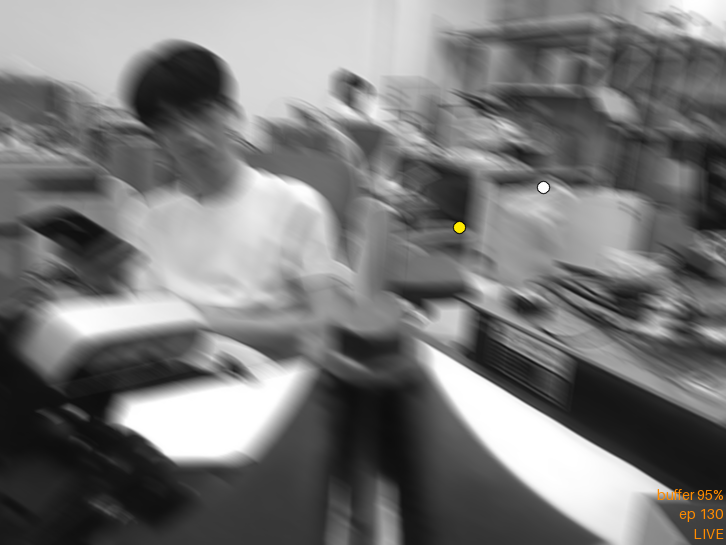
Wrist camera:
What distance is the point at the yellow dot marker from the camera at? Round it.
198 centimeters, roughly.

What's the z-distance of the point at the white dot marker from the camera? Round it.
I'd estimate 325 centimeters.

